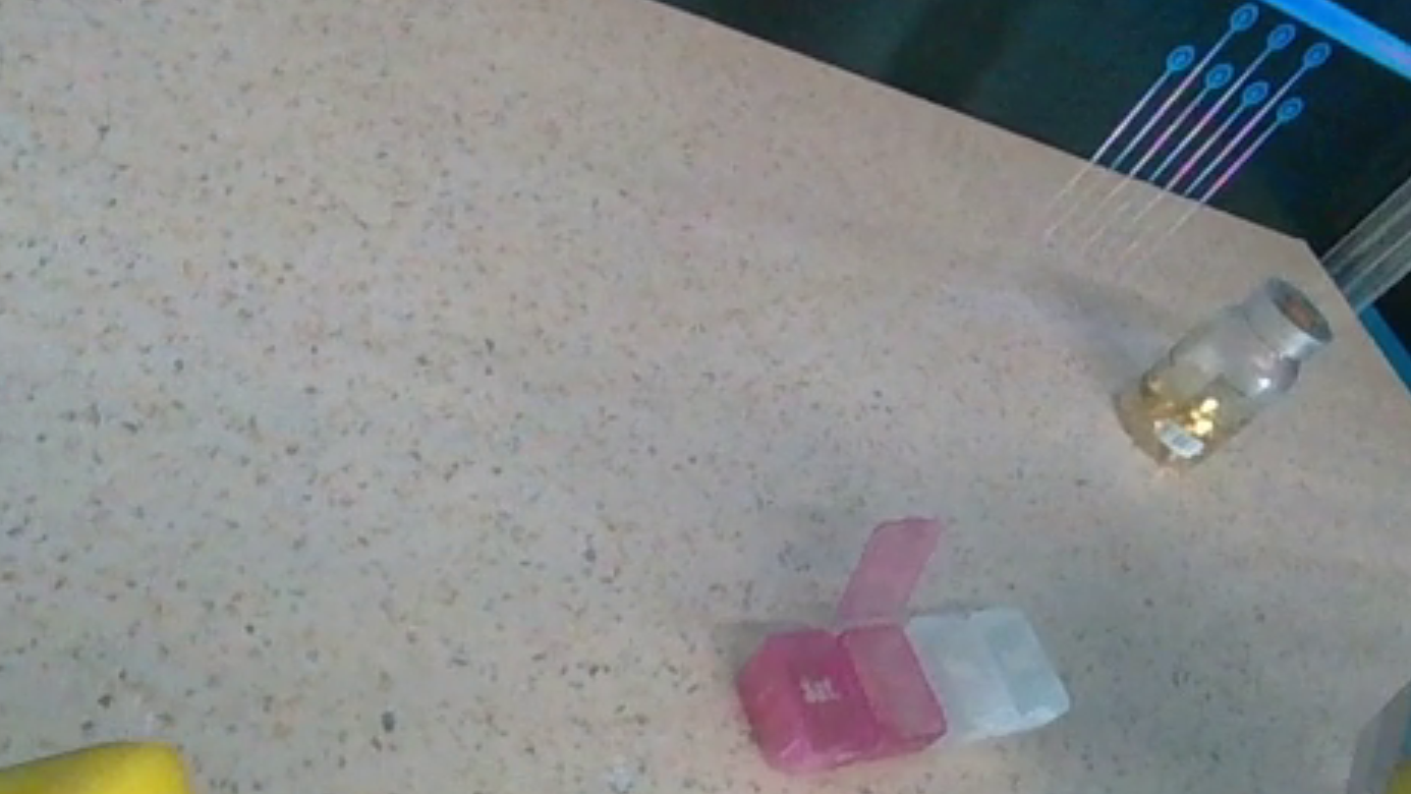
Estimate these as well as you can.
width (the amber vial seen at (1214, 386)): 0.05 metres
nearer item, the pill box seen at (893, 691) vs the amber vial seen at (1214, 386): the pill box
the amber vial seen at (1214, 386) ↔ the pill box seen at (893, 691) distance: 0.27 metres
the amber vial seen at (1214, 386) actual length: 0.10 metres
